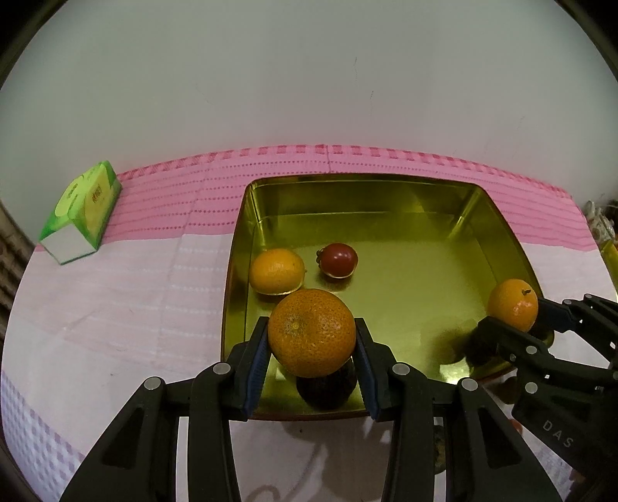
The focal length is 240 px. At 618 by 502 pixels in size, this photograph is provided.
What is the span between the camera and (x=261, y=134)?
0.29 metres

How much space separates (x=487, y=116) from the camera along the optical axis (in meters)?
0.23

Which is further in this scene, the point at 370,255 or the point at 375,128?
the point at 375,128

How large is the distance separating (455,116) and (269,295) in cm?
34.2

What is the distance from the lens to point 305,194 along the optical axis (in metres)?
0.21

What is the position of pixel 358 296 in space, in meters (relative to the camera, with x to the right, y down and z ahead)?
(0.037, 0.028, 0.184)

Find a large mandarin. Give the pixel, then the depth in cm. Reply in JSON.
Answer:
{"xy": [311, 332], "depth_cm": 9.3}

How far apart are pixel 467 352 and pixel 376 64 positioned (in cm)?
32.1

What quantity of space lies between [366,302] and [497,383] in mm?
140

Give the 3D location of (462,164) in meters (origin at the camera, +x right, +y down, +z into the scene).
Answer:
(0.234, -0.150, 0.293)

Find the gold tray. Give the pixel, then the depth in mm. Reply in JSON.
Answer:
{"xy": [386, 182], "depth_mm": 200}

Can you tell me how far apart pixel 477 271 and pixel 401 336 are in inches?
4.40

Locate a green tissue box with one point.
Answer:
(81, 210)

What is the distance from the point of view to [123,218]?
24.1cm

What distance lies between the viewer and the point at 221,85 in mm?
225

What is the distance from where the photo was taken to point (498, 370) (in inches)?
5.48

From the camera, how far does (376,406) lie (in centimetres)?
6.5

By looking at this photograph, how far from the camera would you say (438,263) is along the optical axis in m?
0.20

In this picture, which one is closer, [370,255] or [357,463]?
[357,463]

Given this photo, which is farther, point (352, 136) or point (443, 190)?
point (352, 136)

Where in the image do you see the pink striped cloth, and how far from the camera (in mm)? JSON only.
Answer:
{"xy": [386, 158], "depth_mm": 289}

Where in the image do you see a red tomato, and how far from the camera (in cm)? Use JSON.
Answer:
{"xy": [338, 259], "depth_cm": 17.6}
